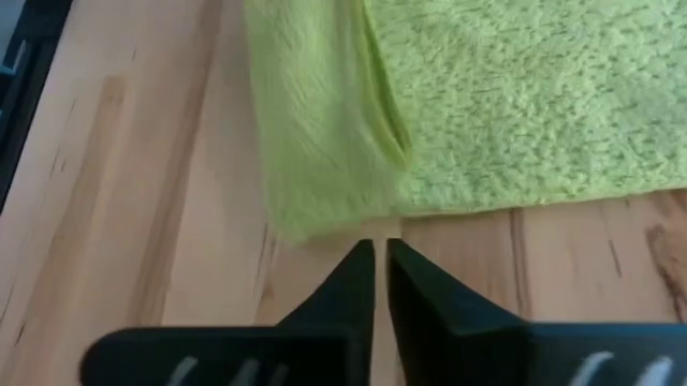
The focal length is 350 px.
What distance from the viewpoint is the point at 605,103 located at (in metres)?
0.117

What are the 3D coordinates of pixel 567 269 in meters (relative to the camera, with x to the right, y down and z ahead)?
(0.069, 0.024, 0.108)

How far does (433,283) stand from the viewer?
74mm

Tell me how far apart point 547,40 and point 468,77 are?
3.1 centimetres

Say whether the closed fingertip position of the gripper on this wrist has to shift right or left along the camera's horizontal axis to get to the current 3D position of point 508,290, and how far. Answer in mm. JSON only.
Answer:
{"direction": "right", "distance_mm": 41}

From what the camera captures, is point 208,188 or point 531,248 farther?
point 208,188

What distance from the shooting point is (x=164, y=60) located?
0.541ft

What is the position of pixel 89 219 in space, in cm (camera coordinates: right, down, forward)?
(-11.2, 1.1, 15.1)

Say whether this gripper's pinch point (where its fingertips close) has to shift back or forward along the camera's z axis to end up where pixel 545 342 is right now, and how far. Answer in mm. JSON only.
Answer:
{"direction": "back", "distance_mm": 74}

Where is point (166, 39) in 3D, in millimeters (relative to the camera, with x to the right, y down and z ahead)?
(-87, -76, 168)

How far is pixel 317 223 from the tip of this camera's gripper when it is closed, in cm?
2.8

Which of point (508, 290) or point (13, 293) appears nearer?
point (508, 290)

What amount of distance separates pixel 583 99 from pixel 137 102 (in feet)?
0.605

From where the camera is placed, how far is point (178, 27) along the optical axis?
0.168 meters

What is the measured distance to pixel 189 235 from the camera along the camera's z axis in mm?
139

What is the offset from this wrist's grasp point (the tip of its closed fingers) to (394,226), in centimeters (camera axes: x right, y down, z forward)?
(0.6, -0.7, 1.4)

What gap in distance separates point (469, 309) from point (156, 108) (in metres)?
0.157

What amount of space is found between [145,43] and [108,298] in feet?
0.396

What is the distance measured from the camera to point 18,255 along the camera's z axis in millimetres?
154

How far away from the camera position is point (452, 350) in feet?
0.178

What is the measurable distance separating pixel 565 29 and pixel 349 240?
4.33 inches

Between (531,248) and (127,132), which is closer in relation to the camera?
(531,248)

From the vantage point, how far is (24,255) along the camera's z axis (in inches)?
6.03

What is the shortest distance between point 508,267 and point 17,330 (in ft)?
0.640

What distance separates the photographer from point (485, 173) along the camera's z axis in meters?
0.118
